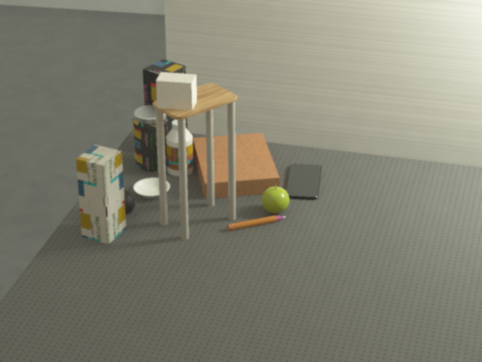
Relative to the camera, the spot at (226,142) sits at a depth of 2.88 m.
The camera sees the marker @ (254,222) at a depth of 2.61 m.
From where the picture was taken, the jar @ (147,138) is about 2.79 m away.
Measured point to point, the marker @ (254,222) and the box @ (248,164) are 0.21 m apart.
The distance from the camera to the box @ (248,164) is 2.78 m.
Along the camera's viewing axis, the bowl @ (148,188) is 2.76 m out.
